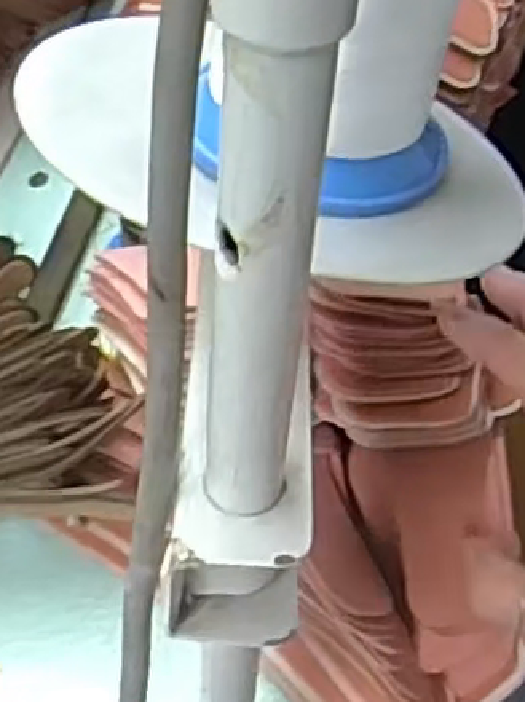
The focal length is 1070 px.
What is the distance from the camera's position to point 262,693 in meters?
0.405

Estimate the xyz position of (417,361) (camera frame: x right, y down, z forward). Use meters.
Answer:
(0.056, 0.004, 0.389)

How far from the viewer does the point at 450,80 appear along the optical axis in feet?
1.833

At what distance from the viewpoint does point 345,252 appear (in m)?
0.239

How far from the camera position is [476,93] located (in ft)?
1.858

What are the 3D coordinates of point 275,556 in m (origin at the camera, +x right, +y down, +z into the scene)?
(0.002, 0.040, 0.205)

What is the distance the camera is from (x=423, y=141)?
276mm

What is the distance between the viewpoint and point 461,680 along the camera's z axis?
0.399 meters

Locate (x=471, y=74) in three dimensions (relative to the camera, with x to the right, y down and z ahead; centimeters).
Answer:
(10.6, -14.0, 56.2)

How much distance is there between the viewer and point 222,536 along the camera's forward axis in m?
0.209

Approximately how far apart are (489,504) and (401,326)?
0.073 meters

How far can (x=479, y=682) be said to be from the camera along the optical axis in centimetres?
39.8

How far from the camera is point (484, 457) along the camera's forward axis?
0.404 m

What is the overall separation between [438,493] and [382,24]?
19.1 cm

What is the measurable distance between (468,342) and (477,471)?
0.085m
